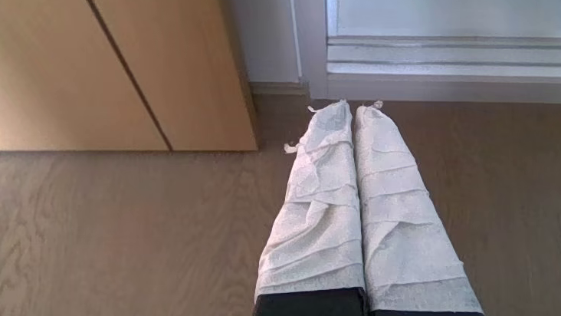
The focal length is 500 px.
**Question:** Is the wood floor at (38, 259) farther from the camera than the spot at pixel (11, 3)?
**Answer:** yes

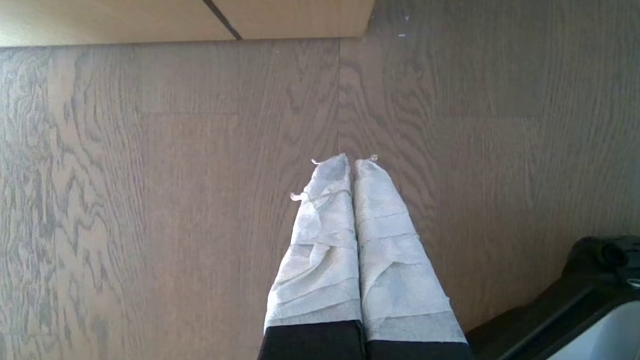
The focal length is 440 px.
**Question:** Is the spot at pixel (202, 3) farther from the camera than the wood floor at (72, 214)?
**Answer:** no

